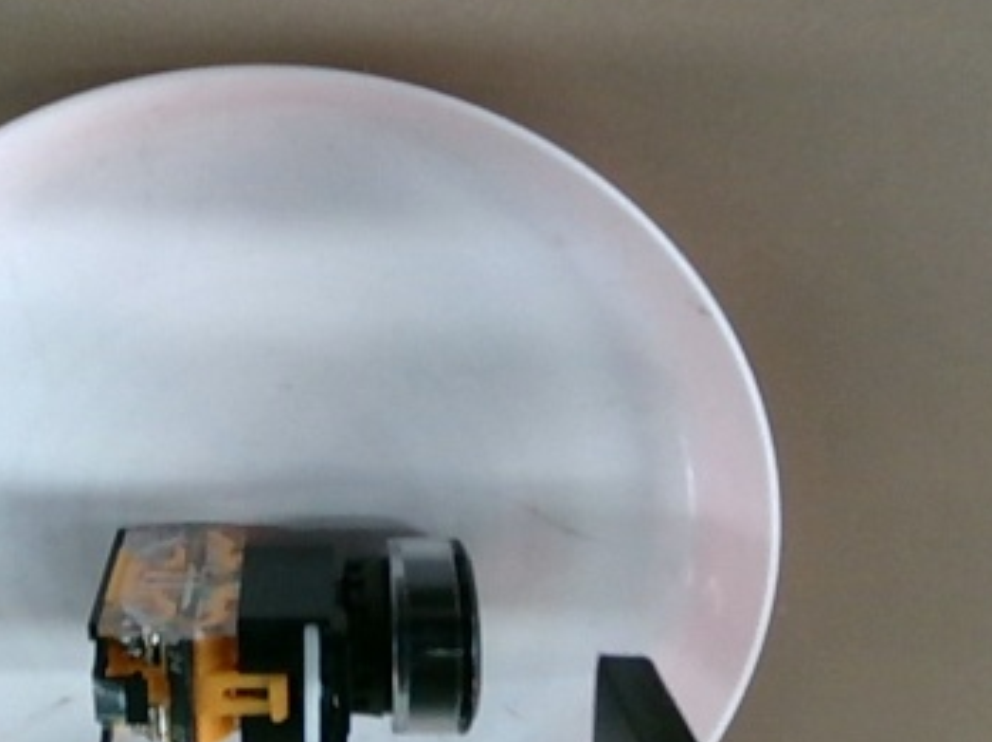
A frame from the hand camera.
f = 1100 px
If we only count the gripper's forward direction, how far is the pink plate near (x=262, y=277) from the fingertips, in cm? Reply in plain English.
To be level with the pink plate near (x=262, y=277), the gripper must still advance 4.2 cm.
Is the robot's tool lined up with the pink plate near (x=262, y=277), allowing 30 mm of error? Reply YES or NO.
NO
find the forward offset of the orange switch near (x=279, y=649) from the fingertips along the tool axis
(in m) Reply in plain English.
Along the tool axis, the orange switch near (x=279, y=649) sits beyond the tool tip by 0.020 m.
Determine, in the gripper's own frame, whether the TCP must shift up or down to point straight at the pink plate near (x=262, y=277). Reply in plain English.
To aim directly at the pink plate near (x=262, y=277), the end effector must shift, in its own frame, up.
